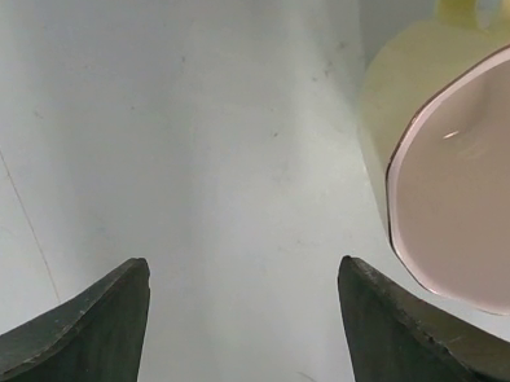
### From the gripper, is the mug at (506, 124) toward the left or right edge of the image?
right

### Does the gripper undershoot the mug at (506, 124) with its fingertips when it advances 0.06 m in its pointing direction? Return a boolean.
true

